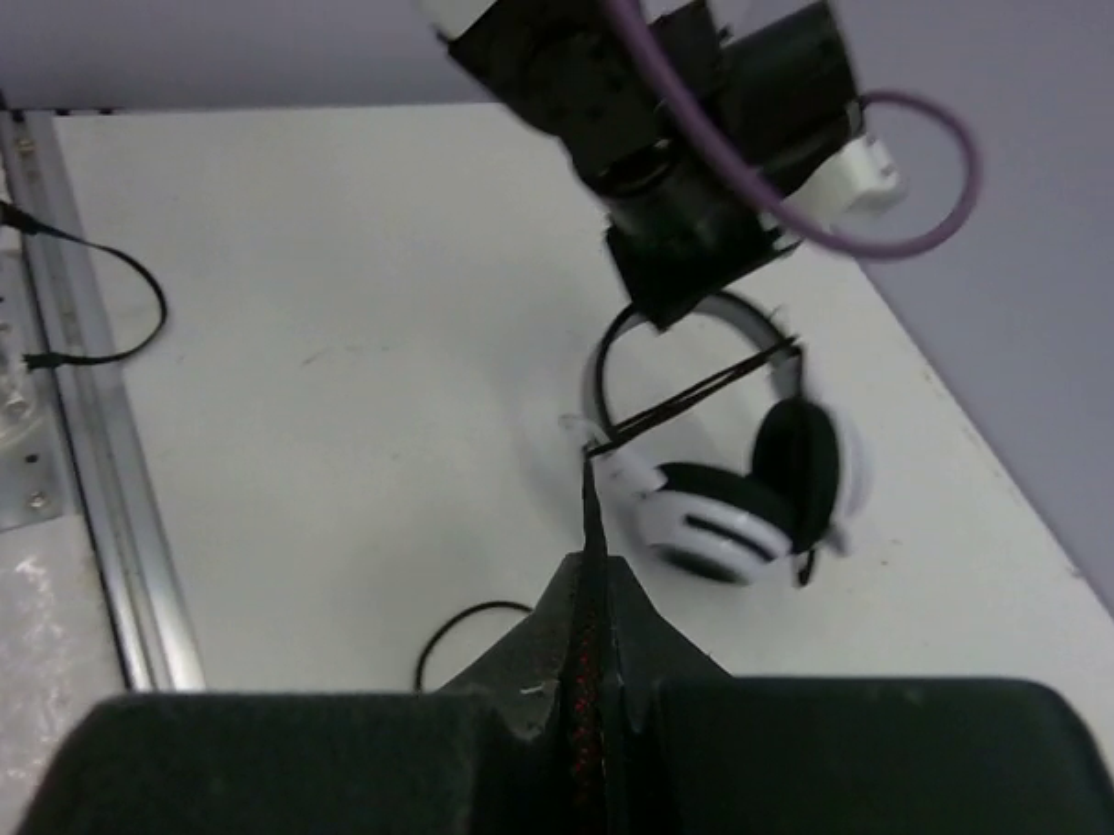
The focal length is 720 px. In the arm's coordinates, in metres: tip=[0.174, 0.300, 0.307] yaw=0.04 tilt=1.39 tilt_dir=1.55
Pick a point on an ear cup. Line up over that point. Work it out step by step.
Ear cup: pixel (797, 448)
Where the gripper would land: (414, 764)
Offset right in the image ≈ 0.200 m
Offset up in the image ≈ 0.173 m
Image right, in the arm's axes = (cos(yaw), sin(yaw)) = (cos(0.04), sin(0.04)) = (0.999, 0.040)
Image up, in the arm's axes = (-sin(yaw), cos(yaw)) = (-0.040, 0.999)
Move = offset right × image right + offset up × image up = 0.200 × (0.999, 0.040) + 0.173 × (-0.040, 0.999) = (0.193, 0.181) m
Target = tip + move = (0.174, 0.300) + (0.193, 0.181) = (0.367, 0.481) m
Distance to move = √(0.193² + 0.181²) = 0.265 m
Lined up already (within 0.02 m)? 0.265 ≥ 0.02, so no
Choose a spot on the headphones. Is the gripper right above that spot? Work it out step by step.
Headphones: pixel (711, 522)
Where the gripper would land: (414, 764)
Offset right in the image ≈ 0.149 m
Offset up in the image ≈ 0.128 m
Image right, in the arm's axes = (cos(yaw), sin(yaw)) = (cos(0.04), sin(0.04)) = (0.999, 0.040)
Image up, in the arm's axes = (-sin(yaw), cos(yaw)) = (-0.040, 0.999)
Move = offset right × image right + offset up × image up = 0.149 × (0.999, 0.040) + 0.128 × (-0.040, 0.999) = (0.144, 0.134) m
Target = tip + move = (0.174, 0.300) + (0.144, 0.134) = (0.318, 0.434) m
Distance to move = √(0.144² + 0.134²) = 0.197 m
Lined up (within 0.02 m)? 0.197 ≥ 0.02, so no
